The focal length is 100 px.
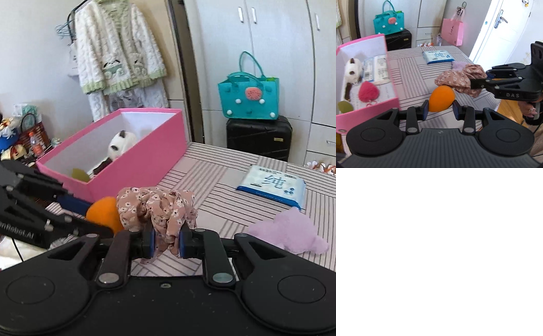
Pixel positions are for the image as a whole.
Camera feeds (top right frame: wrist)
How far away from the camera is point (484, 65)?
1.17m

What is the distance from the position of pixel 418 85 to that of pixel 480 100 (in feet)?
0.72

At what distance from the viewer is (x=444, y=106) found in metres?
0.14

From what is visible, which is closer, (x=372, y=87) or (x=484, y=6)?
(x=372, y=87)

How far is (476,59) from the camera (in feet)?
3.36

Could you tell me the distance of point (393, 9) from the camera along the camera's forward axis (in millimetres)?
718

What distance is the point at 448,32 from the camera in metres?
1.01

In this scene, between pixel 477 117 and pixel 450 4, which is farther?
pixel 450 4

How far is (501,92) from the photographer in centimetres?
12.2

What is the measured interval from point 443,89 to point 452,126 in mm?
141

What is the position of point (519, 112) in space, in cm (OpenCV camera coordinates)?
(127.5, 52.4, 110.2)

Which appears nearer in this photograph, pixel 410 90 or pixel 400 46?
pixel 410 90

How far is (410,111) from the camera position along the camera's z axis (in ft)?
0.30

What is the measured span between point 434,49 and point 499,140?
482 mm

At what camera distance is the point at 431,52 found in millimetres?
426

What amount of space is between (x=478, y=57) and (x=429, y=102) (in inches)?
39.85

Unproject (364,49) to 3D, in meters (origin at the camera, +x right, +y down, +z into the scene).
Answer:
(-0.292, -0.115, 0.272)
